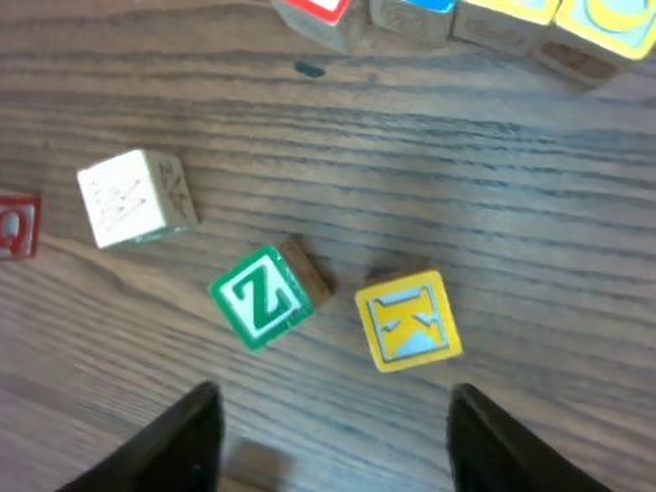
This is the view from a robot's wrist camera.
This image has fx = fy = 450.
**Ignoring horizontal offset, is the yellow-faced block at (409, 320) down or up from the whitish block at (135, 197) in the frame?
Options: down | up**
down

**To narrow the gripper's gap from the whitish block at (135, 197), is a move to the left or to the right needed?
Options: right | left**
left

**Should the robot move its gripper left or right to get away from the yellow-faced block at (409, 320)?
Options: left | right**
left

